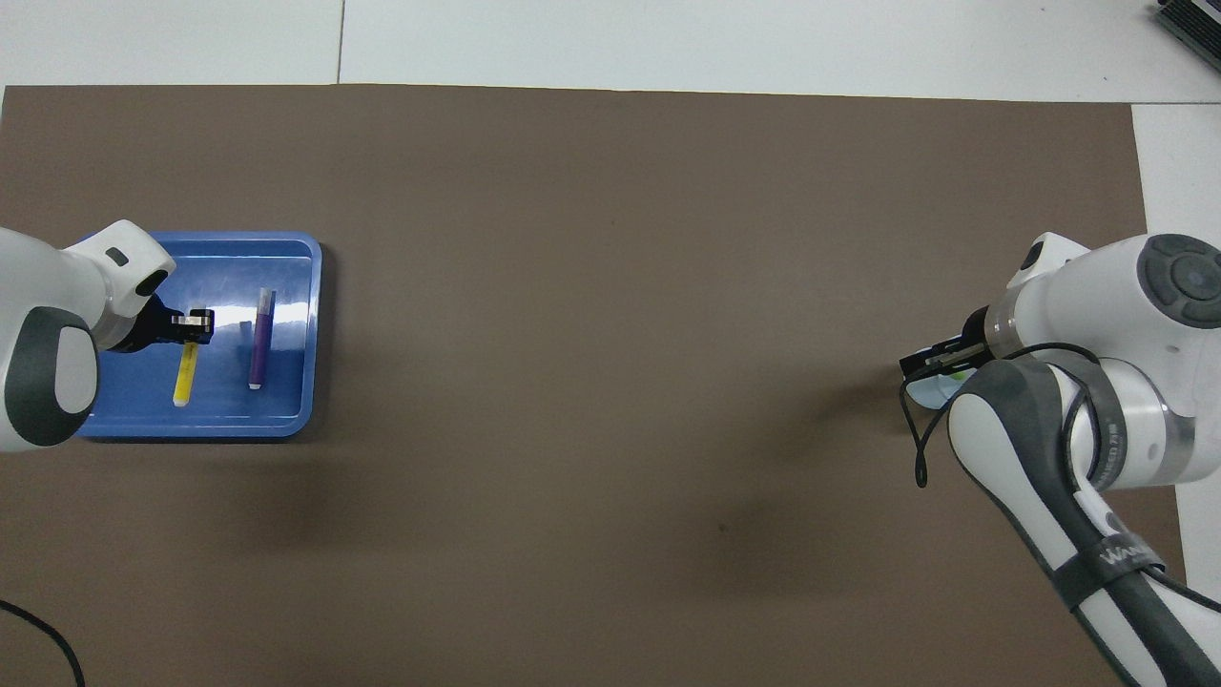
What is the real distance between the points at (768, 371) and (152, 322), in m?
0.718
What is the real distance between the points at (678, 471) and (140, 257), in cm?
63.7
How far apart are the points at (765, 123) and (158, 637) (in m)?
1.046
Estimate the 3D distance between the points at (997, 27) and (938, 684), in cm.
91.7
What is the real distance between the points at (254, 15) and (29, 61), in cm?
32.7
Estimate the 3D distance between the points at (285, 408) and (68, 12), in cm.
67.6
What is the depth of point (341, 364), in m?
0.869
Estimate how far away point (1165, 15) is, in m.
0.951
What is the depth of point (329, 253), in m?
0.885
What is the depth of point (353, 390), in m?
0.863
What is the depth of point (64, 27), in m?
0.943
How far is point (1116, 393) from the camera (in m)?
0.446
